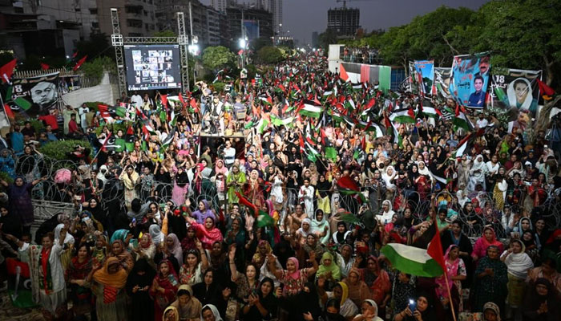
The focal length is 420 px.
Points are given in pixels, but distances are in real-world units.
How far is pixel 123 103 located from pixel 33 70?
5.71 metres

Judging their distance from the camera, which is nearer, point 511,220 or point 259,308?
point 259,308

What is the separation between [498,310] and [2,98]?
15266 millimetres

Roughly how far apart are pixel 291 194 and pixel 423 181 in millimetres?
2682

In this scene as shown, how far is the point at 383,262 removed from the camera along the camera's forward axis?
5473 millimetres

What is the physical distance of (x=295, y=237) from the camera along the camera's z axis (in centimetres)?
636

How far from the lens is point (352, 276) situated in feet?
16.3

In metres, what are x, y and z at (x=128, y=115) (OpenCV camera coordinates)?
(-5.83, -1.71, 16.06)

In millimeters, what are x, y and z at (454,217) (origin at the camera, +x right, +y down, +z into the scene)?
(2722, 899, 6566)

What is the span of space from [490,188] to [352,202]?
313cm

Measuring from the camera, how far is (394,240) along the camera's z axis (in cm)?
593

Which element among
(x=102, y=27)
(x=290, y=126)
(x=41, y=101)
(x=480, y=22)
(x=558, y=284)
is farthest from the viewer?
(x=102, y=27)

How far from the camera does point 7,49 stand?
102 ft

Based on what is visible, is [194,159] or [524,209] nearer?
[524,209]

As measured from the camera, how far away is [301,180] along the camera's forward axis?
928cm

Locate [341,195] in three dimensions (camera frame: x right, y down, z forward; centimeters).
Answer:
(115, 67, 799)

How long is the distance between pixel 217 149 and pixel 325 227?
5057mm

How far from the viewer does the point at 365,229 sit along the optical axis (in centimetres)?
634

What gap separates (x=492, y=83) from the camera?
18.1 metres

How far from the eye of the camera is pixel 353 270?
500 centimetres

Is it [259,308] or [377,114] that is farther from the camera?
[377,114]

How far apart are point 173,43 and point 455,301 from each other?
23275 mm

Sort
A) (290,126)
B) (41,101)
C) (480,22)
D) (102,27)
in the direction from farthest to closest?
(102,27)
(480,22)
(41,101)
(290,126)
